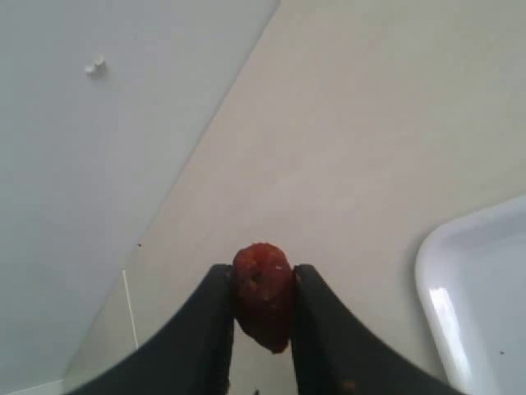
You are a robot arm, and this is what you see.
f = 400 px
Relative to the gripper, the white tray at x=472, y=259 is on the right.
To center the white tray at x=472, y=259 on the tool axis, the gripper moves 4.0 in to the right and 1.2 in down.
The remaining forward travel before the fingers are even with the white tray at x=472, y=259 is 2.6 in.
